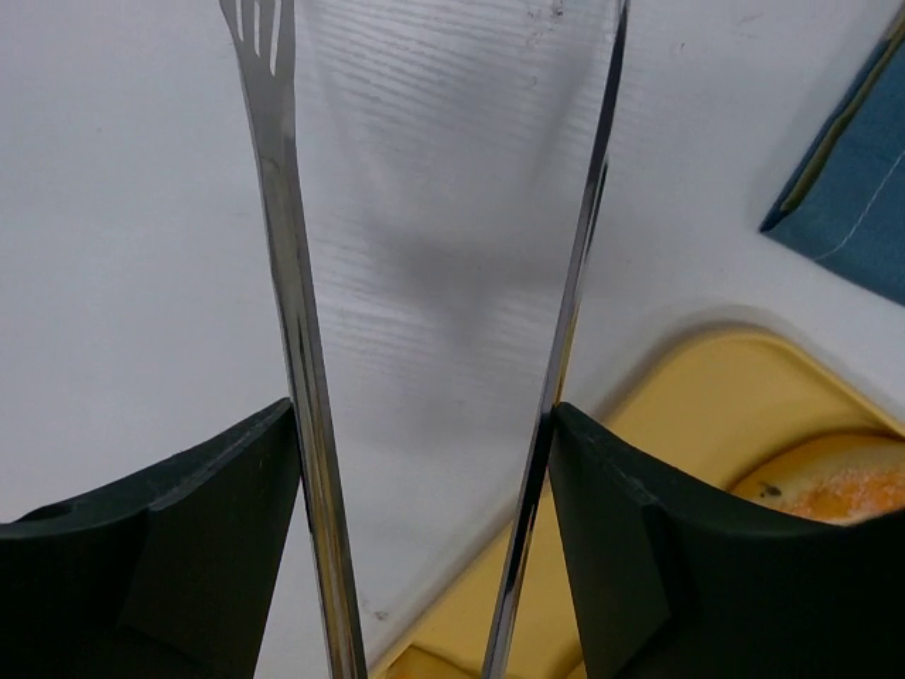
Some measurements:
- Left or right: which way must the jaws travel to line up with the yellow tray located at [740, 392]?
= right
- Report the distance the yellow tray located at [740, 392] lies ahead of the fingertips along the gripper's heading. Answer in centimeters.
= 4.3
